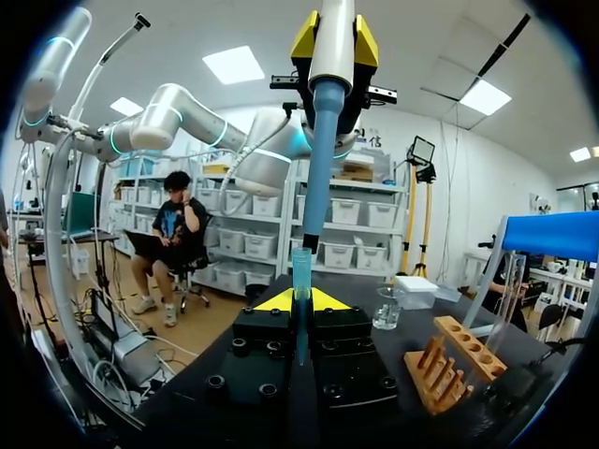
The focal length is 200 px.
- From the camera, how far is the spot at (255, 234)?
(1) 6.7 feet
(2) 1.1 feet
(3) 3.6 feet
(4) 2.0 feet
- 1
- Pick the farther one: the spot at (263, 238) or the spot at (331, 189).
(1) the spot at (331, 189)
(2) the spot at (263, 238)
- 1
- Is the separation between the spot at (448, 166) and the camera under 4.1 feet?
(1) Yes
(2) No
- 2
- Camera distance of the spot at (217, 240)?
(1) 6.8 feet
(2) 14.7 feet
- 1
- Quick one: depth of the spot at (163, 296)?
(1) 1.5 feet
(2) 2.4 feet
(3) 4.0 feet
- 3
